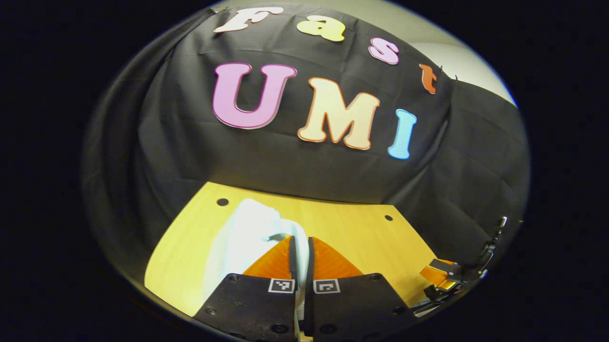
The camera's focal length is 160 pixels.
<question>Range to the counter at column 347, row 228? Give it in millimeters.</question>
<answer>568 millimeters</answer>
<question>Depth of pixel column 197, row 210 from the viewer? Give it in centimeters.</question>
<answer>45.6 centimeters</answer>
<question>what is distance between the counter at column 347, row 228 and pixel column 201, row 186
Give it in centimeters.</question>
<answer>70.9 centimeters</answer>
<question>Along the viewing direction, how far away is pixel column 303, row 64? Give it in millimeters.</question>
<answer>431 millimeters</answer>
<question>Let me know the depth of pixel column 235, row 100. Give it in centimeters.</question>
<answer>45.7 centimeters</answer>
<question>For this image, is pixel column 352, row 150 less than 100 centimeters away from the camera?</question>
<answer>yes</answer>
